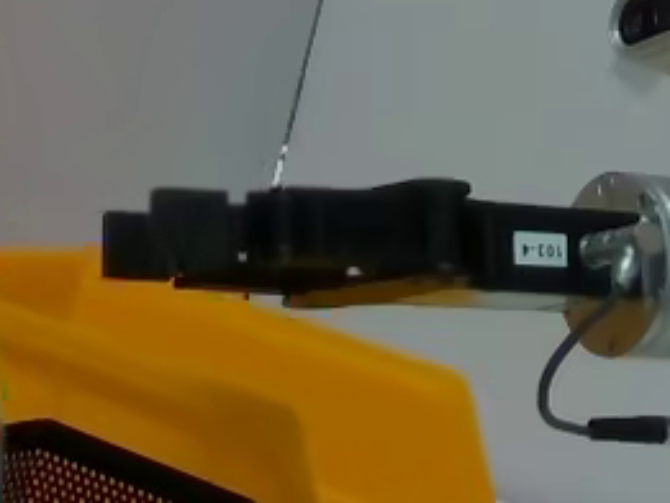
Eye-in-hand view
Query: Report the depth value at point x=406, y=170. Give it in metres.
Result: 0.920m
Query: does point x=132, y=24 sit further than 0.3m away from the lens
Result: yes
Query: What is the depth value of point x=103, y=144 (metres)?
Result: 0.773m
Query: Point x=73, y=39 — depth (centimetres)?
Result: 72.6cm
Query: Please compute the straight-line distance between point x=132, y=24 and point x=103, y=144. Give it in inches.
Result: 2.4in
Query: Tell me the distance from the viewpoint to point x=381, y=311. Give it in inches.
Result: 36.7in
